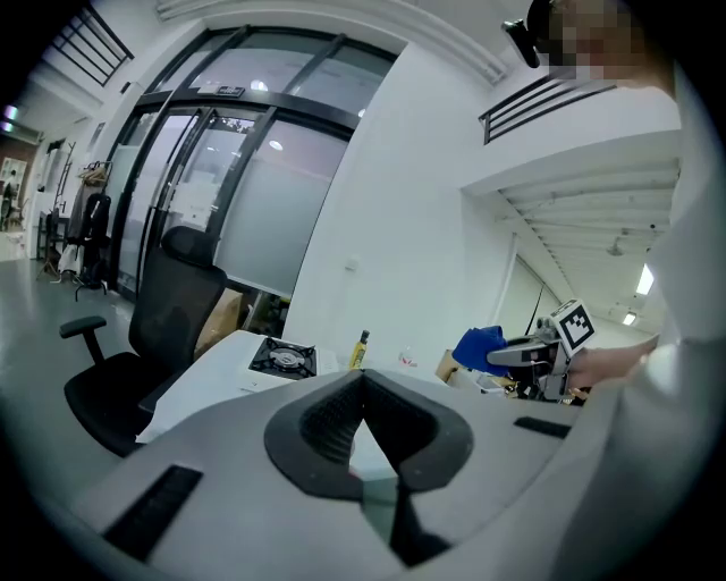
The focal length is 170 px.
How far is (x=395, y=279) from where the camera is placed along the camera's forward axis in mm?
1468

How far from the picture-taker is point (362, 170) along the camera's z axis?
1255 millimetres

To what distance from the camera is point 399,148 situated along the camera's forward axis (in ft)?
4.204

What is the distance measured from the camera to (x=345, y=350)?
4.795ft

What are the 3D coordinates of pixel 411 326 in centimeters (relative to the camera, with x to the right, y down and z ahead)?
(47.0, 36.1, 158.0)

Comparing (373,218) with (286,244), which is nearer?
(373,218)

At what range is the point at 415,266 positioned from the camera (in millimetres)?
1494

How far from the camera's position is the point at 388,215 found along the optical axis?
4.475 ft

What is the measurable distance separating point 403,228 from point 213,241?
1.336 m

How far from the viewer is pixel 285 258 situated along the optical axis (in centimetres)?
153.9

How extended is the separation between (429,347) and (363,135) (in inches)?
84.29

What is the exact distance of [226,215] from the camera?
4.319 ft

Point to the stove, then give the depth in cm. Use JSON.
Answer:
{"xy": [281, 356], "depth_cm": 55.1}

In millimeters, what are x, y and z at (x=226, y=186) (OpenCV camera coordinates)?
(-1294, -974, 1234)

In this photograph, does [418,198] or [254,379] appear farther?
[418,198]

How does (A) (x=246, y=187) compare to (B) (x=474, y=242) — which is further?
(B) (x=474, y=242)

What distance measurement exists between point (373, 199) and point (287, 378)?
1.365m

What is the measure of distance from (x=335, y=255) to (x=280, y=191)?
0.899 meters

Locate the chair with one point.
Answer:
[149, 339]
